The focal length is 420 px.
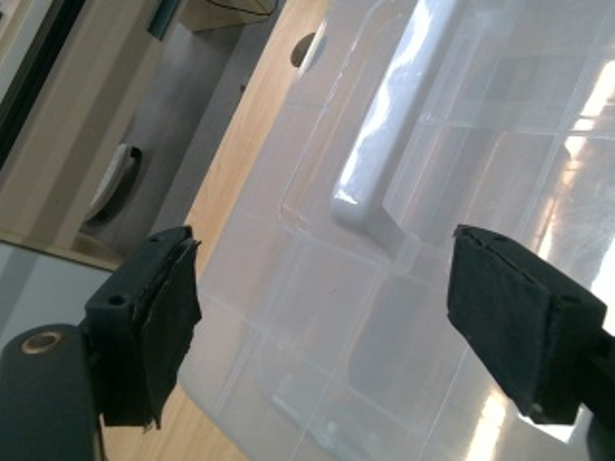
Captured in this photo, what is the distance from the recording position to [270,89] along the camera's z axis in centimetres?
53.7

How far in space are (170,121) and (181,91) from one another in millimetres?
159

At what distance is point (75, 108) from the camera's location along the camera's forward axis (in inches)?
49.85

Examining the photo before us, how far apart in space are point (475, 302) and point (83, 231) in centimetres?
220.0

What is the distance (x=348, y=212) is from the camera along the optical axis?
0.408ft

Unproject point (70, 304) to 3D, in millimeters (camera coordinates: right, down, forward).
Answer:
(-798, 249, 1350)

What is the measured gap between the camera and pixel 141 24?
136.3 cm

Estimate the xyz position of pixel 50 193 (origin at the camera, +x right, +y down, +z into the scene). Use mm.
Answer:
(-810, -119, 1263)

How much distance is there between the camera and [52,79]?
1.20 metres

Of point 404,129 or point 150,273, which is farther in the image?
point 404,129

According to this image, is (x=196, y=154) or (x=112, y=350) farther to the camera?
(x=196, y=154)

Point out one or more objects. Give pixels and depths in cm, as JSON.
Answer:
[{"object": "handle", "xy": [383, 135], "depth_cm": 12.3}]

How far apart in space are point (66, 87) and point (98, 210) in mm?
755

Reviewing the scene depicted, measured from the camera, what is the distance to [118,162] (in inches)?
72.77

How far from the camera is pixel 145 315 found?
7.2cm

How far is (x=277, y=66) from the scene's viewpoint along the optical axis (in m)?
0.54

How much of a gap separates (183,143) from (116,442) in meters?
1.44

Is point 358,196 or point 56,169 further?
point 56,169
